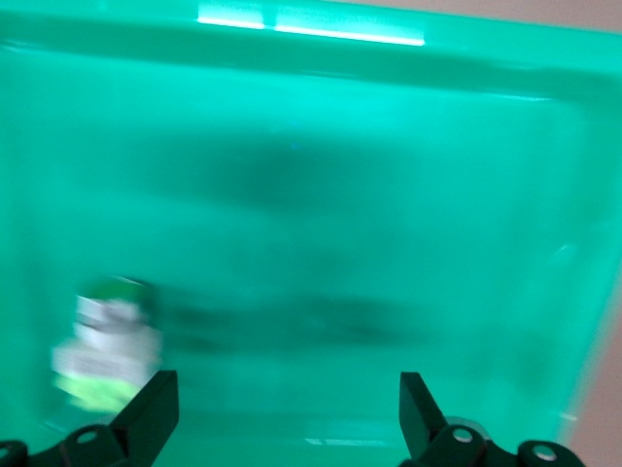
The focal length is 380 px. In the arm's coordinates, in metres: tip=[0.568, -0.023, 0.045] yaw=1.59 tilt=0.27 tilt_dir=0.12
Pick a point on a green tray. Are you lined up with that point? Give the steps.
Green tray: pixel (357, 195)
Where the gripper would land: (292, 314)
Gap right in the picture ≈ 0.035 m
Gap up in the picture ≈ 0.068 m
Picture right, in the arm's axes = (cos(yaw), sin(yaw)) = (cos(1.59), sin(1.59)) = (-0.019, 1.000)
Picture up, in the arm's axes = (-sin(yaw), cos(yaw)) = (-1.000, -0.019)
Move = gap right * picture right + gap up * picture up = 0.035 * (-0.019, 1.000) + 0.068 * (-1.000, -0.019) = (-0.069, 0.034) m
Goal = tip + move = (0.568, -0.023) + (-0.069, 0.034) = (0.499, 0.011) m
Distance to move = sqrt((-0.069)^2 + 0.034^2) = 0.077 m
Lined up (within 0.02 m)? 0.077 >= 0.02, so no
